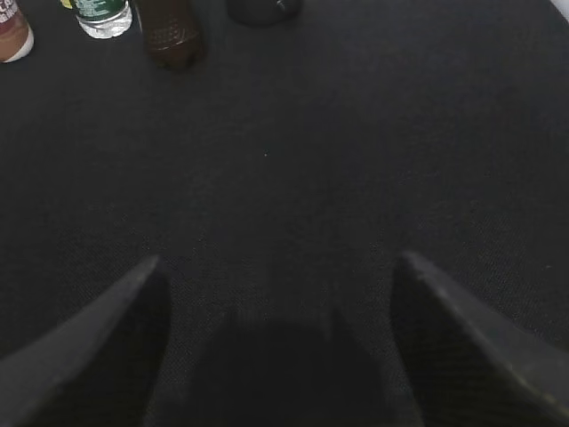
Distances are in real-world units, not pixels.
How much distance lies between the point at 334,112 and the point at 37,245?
237 mm

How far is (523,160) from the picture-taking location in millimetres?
307

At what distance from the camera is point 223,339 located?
0.819ft

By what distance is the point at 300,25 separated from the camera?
0.43 meters

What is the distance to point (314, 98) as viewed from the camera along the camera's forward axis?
36.4 cm

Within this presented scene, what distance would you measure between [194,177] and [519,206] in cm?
22.3

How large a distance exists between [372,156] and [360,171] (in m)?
0.02

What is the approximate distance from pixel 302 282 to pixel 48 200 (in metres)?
0.20

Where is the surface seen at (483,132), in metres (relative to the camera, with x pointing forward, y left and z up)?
(0.326, -0.146, 0.048)

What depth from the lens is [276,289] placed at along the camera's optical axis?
0.27m

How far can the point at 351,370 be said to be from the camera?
0.23m

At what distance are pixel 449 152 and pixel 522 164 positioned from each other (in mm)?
48

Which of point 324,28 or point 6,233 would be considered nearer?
point 6,233

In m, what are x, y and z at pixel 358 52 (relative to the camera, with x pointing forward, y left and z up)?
(0.396, -0.065, 0.130)

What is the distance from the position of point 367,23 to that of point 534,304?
293 millimetres

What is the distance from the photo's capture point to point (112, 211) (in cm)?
31.0

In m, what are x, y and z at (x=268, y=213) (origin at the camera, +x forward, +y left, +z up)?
(0.298, 0.012, -0.011)

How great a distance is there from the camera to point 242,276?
27.2cm

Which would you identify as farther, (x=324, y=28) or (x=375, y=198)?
(x=324, y=28)

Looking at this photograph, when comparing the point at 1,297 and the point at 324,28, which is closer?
the point at 1,297

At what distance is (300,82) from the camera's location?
14.87 inches
